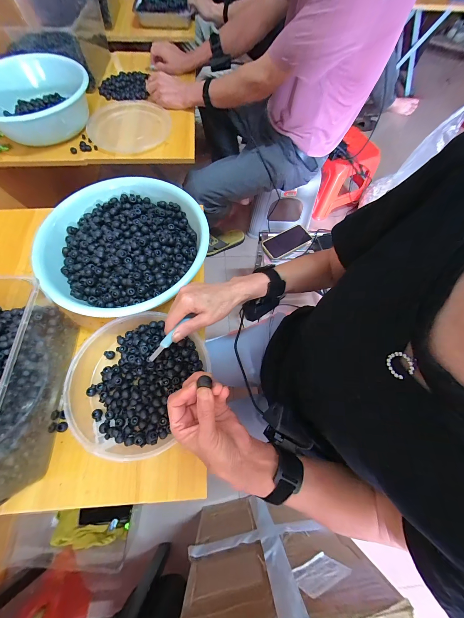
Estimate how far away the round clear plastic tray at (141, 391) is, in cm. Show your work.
Edge pixels: (138, 314), (137, 460)
Real size across the line of sight ≈ 25.0 cm
Size in pixels = √((138 − 137)² + (460 − 314)²) = 146 px
Focal length ≈ 230 px
Depth = focal length × real size / size in pixels = 230 × 25.0 / 146 = 39.4 cm
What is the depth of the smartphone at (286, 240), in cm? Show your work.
Edge pixels: (264, 253), (308, 233)
Real size across the line of sight ≈ 16.1 cm
Size in pixels = √((308 − 264)² + (253 − 233)²) = 48 px
Depth = focal length × real size / size in pixels = 230 × 16.1 / 48 = 77.1 cm
